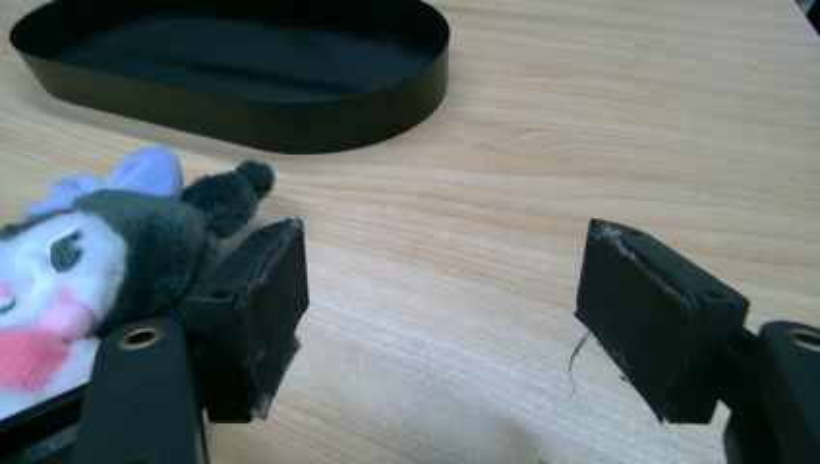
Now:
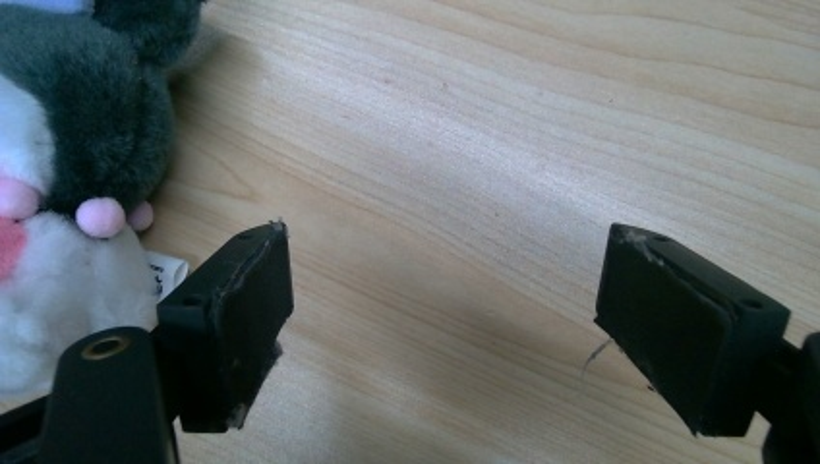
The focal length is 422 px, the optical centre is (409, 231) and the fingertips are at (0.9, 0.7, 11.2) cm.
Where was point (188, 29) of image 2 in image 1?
[248, 211]
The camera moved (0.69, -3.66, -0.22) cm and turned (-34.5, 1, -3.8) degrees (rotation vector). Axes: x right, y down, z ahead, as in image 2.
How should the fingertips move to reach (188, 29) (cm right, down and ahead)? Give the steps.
In image 1: (248, 211)
Lens distortion: small
Corrected for the turn = (248, 211) rotated by (34.5, -1, 3.8) degrees = (207, -107)
Disparity in y = -107 - 29 = -136 px
Pixels from centre = -107 - 231 = -338 px
Depth = (focal length · move down - pixels from centre · move ahead) / disparity = (422 · (-3.66) - (-338) · (-0.22)) / (-136) = (-1544.52 - 74.36) / (-136) = -1618.88 / (-136) = 11.9 cm
Right of the camera = (x - centre x) · depth / focal length = (188 - 409) · 11.9 / 422 = -6.2 cm
Down from the camera = (y - centre y) · depth / focal length = (29 - 231) · 11.9 / 422 = -5.7 cm
Offset = (right, down, depth) - fingertips = (-6.2, -5.7, 11.9) - (0.9, 0.7, 11.2) = (-7.1, -6.4, 0.7) cm
Between the fingers? no
